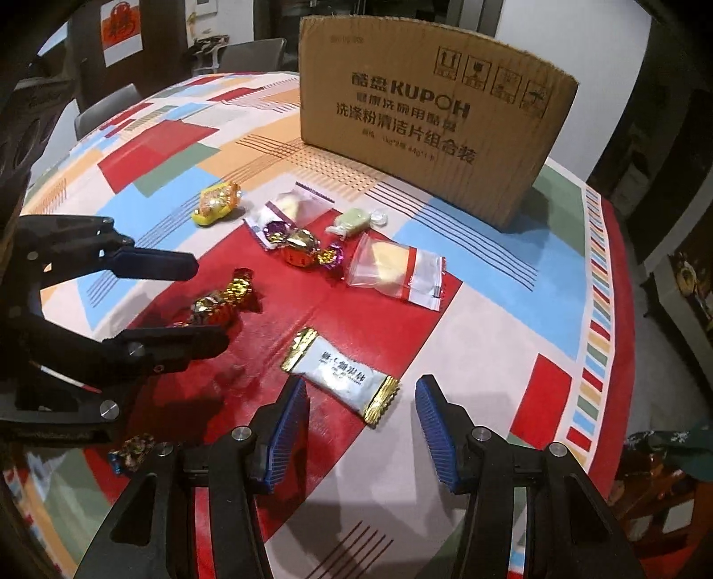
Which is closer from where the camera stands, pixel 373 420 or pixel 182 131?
pixel 373 420

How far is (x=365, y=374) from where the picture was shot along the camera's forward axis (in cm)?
13.2

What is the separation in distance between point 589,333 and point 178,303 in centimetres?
30.6

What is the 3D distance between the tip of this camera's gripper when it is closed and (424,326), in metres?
0.053

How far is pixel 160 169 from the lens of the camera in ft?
0.797

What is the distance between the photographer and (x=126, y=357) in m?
0.069

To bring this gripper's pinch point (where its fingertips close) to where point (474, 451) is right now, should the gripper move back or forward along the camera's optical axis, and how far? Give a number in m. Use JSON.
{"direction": "back", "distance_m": 0.058}

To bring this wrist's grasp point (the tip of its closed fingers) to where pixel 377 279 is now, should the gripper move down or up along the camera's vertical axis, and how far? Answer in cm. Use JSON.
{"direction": "up", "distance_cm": 5.3}

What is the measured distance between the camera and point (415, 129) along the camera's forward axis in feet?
0.603

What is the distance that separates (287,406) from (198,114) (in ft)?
1.756

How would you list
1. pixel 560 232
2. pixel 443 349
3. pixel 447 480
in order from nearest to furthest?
pixel 447 480
pixel 443 349
pixel 560 232

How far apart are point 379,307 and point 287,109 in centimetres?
37.1

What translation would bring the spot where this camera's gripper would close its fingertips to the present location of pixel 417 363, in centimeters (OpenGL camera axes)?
(3.0, 0.5, -1.7)

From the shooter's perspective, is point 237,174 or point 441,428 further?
point 237,174

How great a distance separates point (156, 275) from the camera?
125mm

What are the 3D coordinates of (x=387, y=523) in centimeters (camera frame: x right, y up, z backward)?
(1.3, -10.4, -10.2)

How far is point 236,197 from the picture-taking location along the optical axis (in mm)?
186

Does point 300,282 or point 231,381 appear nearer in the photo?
point 231,381

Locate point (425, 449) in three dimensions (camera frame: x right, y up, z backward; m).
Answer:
(0.033, -0.072, -0.123)

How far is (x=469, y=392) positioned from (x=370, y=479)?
7.1 cm

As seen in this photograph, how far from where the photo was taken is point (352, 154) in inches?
9.50

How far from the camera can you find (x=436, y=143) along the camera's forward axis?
18.3 cm

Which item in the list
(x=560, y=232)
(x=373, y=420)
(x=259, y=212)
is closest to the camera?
(x=373, y=420)

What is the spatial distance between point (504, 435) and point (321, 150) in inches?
11.74

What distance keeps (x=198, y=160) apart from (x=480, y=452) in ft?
1.189

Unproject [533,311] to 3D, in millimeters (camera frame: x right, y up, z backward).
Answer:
(125, -3, -172)

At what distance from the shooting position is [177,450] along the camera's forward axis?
63 mm
